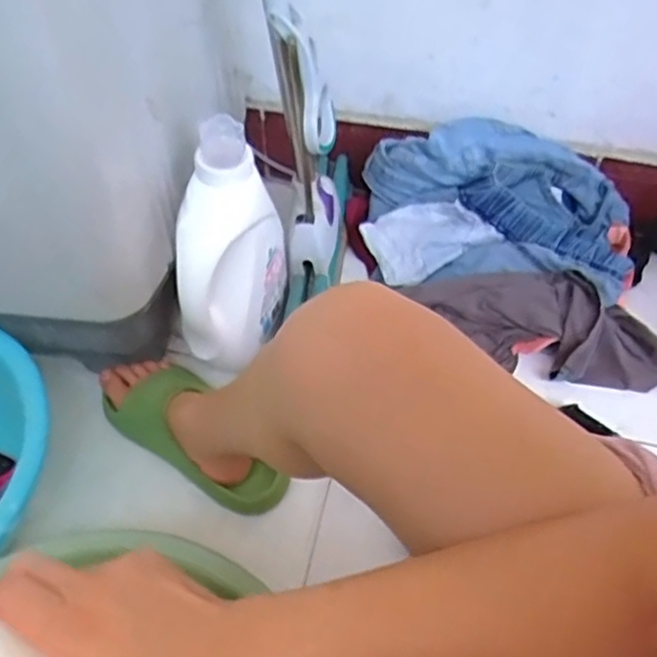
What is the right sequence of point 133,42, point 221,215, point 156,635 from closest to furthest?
point 156,635 → point 133,42 → point 221,215

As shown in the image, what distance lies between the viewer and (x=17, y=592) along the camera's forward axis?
32.9 centimetres

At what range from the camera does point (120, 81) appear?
2.016 ft

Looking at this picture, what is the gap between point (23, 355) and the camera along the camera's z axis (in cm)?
73.8

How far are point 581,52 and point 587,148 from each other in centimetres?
14.4

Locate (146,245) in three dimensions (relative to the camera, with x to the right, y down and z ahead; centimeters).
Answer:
(-19.3, -8.8, 72.0)

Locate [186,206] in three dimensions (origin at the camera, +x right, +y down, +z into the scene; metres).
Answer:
(-0.150, -0.129, 0.720)

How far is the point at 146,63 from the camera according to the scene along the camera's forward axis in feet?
2.120

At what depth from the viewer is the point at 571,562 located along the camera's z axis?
1.074 ft

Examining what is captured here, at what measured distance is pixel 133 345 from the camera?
2.681 feet

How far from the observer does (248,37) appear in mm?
936

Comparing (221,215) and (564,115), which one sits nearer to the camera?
(221,215)

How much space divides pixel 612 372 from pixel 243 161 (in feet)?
1.741

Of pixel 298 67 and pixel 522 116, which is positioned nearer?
pixel 298 67

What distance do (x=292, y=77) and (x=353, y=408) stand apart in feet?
1.488

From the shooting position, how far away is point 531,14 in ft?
2.840

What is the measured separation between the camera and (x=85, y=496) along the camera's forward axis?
0.801 m

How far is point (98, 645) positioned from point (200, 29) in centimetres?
65.8

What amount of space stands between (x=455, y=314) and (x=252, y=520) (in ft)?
1.204

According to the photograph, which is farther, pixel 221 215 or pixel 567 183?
pixel 567 183

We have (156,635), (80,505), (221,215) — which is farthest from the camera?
(80,505)

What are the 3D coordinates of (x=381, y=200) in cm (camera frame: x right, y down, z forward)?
(7.8, -19.0, 100.6)

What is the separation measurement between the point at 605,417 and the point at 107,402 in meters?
0.616
